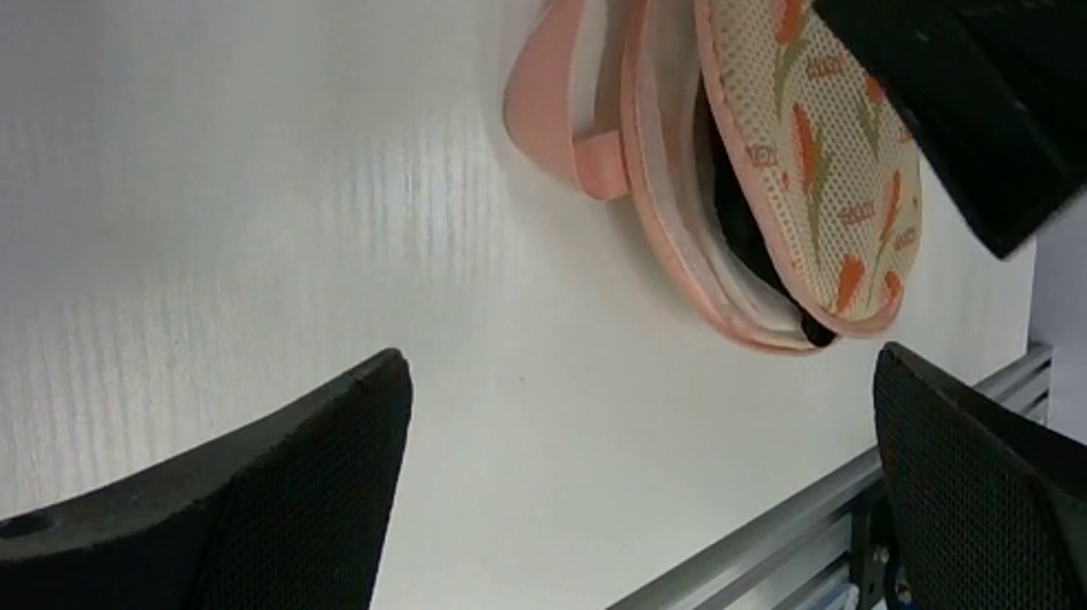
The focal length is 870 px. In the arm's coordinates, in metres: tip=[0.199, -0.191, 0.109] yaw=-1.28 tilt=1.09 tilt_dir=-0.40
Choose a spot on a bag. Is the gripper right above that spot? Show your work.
Bag: pixel (766, 164)
Going straight down, the gripper lands at: (313, 301)
Error right in the picture ≈ 0.111 m
Error up in the picture ≈ 0.032 m
Picture right, in the arm's axes = (cos(yaw), sin(yaw)) = (cos(-1.28), sin(-1.28)) = (0.287, -0.958)
Picture up, in the arm's axes = (-sin(yaw), cos(yaw)) = (0.958, 0.287)
Move = error right · picture right + error up · picture up = 0.111 · (0.287, -0.958) + 0.032 · (0.958, 0.287) = (0.063, -0.097) m
Goal = tip + move = (0.199, -0.191) + (0.063, -0.097) = (0.262, -0.288) m
Length of the move = √(0.063² + (-0.097)²) = 0.116 m
Lined up (within 0.02 m)? 0.116 ≥ 0.02, so no
